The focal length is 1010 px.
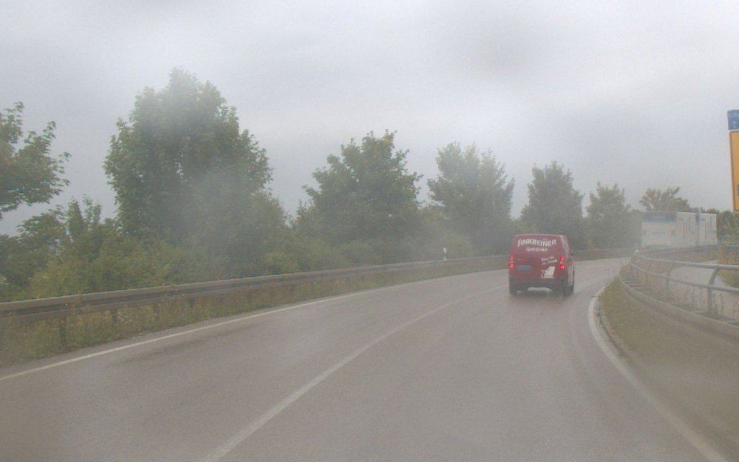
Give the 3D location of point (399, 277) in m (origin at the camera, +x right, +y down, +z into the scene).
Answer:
(1.22, 1.82, 41.21)

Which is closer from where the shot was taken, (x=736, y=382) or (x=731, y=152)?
(x=736, y=382)

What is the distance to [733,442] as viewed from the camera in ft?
26.2

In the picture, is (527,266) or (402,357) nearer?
(402,357)

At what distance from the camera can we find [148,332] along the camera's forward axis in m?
18.2

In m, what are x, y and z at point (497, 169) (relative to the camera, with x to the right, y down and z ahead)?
(8.67, -3.97, 67.88)

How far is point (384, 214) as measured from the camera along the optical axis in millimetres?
48687

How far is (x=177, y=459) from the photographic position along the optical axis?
7318mm

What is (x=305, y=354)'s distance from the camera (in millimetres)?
14326

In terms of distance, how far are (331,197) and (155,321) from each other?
30.6 meters

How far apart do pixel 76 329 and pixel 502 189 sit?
172 ft

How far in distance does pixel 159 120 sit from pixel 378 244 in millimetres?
18143

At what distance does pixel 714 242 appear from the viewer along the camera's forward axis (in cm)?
4790

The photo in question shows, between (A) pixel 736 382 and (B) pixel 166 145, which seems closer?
(A) pixel 736 382

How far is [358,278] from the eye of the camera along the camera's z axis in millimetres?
37671

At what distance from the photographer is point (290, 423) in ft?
29.0

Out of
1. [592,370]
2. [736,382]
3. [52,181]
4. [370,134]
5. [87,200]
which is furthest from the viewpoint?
[370,134]

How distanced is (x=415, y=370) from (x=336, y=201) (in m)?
38.3

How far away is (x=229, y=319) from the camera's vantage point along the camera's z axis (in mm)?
21528

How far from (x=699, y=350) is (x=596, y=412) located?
341cm

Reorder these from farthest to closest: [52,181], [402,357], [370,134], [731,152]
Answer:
1. [370,134]
2. [731,152]
3. [52,181]
4. [402,357]

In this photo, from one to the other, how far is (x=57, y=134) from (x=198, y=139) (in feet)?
39.5

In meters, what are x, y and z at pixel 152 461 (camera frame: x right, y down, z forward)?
(-1.53, 1.55, 7.26)
